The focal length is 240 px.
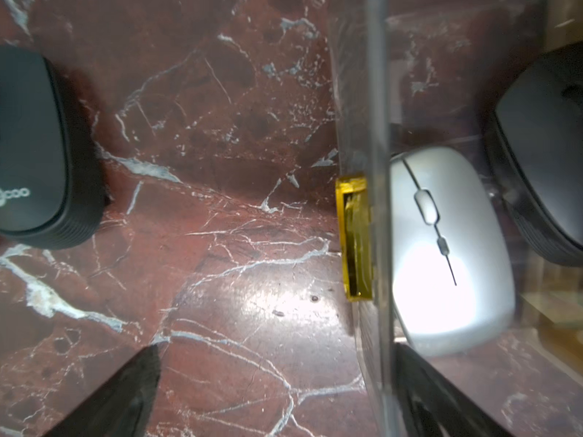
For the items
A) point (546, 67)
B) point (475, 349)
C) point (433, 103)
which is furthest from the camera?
point (475, 349)

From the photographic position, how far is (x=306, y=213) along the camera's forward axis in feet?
0.496

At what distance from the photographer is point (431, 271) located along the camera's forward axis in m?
0.115

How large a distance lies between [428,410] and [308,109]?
0.131 metres

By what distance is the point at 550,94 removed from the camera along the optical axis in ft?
0.369

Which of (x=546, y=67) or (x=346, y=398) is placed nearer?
(x=546, y=67)

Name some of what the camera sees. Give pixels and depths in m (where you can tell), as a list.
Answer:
- yellow handle (356, 239)
- black mouse (568, 152)
- silver mouse (450, 249): 0.116 m
- clear drawer (376, 114)

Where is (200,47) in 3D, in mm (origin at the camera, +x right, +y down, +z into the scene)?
(-49, -86, 128)

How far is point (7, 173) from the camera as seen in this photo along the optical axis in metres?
0.107

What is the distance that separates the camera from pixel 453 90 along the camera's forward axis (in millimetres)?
141

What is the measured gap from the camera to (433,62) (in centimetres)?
13.7

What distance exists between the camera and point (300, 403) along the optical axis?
0.182 metres

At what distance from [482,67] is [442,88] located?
23mm

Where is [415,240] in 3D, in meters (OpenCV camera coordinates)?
(0.055, 0.009, 0.114)

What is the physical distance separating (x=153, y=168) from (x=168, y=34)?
6.8 centimetres

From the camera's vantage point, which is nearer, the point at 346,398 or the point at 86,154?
the point at 86,154

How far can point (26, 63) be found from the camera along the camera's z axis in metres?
0.110

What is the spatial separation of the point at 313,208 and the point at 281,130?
0.047 metres
